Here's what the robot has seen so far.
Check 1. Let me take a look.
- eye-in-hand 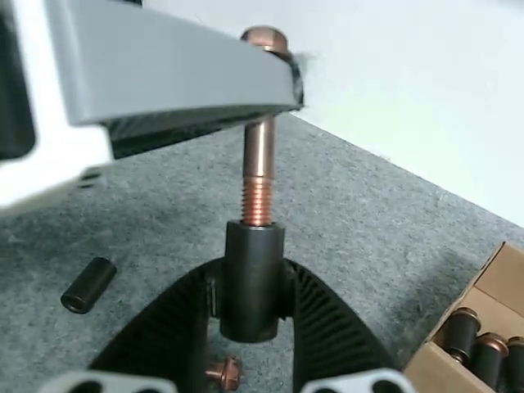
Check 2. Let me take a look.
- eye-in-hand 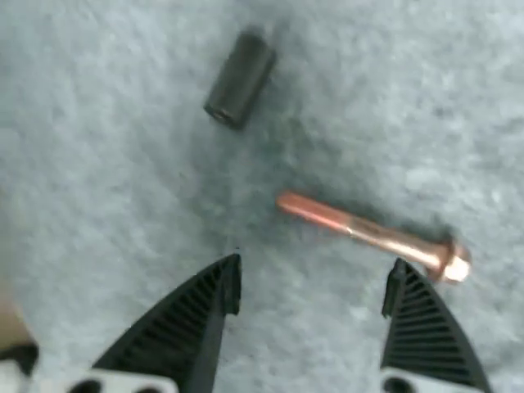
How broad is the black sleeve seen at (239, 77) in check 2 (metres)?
0.018
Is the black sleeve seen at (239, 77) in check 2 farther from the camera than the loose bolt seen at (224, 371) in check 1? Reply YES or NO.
NO
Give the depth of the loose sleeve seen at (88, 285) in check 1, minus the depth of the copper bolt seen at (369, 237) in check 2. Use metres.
0.084
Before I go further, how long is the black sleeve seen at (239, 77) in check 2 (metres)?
0.037
